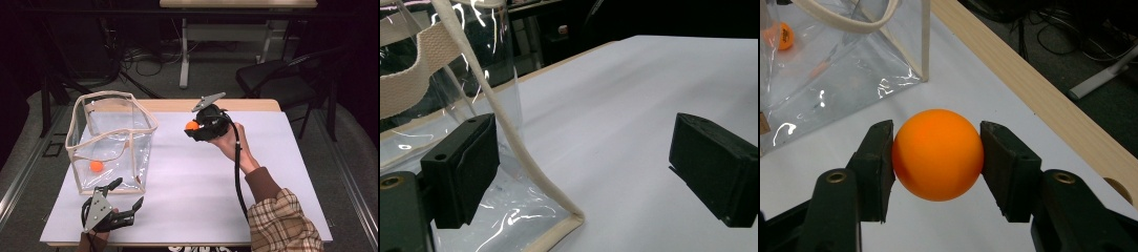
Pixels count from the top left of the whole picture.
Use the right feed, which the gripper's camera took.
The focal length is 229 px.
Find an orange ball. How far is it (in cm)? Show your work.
Location: (938, 154)
Endpoints: (892, 155), (984, 155)
Apparent size = 984 - 892 = 92 px
True size ≈ 3.5 cm
Distance from the camera = focal length · true size / apparent size = 229 · 3.5 / 92 = 8.7 cm
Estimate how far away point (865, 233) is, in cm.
23.7
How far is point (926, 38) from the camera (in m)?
0.29
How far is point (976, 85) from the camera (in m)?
0.35
